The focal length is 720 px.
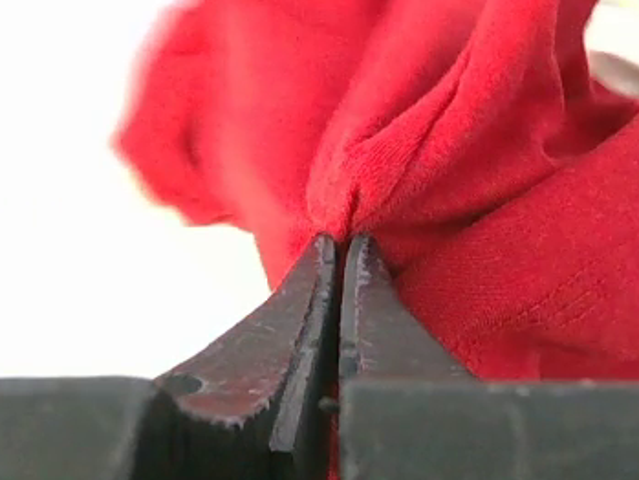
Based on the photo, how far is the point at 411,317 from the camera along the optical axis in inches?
3.97

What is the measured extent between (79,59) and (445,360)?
44.6cm

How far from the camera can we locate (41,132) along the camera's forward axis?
1.681 ft

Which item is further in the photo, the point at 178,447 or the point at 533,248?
the point at 533,248

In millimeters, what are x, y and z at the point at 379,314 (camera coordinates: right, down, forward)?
(9, 10, 101)

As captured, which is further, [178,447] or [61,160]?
[61,160]

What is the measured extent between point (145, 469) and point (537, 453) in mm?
19

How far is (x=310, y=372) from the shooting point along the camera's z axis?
85 mm

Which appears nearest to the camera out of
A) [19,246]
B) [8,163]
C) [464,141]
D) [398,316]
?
[398,316]

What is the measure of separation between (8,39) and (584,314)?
39.8 centimetres

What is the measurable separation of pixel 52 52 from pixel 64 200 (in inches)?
6.24

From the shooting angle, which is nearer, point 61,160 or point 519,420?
point 519,420

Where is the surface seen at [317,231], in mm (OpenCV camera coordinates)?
(0, -2, 149)

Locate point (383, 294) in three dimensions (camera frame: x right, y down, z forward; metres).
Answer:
(0.010, 0.008, 0.111)

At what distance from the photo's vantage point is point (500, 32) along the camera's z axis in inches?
5.52

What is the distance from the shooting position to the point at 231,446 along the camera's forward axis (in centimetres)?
4.5

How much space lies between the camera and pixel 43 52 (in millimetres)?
454

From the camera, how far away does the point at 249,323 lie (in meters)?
0.10

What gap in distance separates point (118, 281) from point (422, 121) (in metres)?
0.48

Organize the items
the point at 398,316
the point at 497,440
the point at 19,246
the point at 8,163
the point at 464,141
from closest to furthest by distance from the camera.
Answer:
the point at 497,440 → the point at 398,316 → the point at 464,141 → the point at 8,163 → the point at 19,246

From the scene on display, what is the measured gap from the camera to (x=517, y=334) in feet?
0.48

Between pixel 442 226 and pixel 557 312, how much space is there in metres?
0.03

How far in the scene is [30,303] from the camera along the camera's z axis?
2.041 ft
